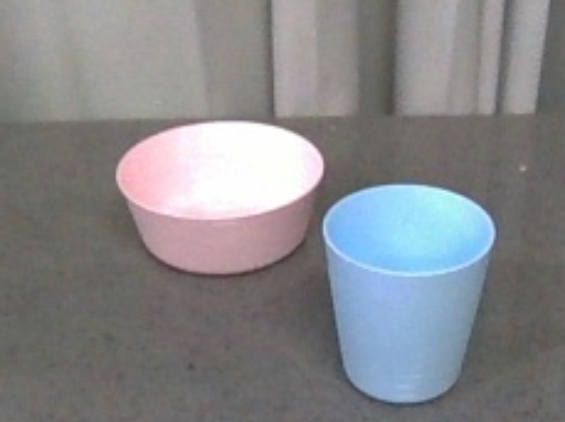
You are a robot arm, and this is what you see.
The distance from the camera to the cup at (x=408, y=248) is 48.4 centimetres.
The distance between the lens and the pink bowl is 63.0 centimetres.
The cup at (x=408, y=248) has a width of 6.5 centimetres.
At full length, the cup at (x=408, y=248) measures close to 10.5 centimetres.
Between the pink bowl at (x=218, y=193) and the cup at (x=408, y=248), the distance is 18.5 centimetres.
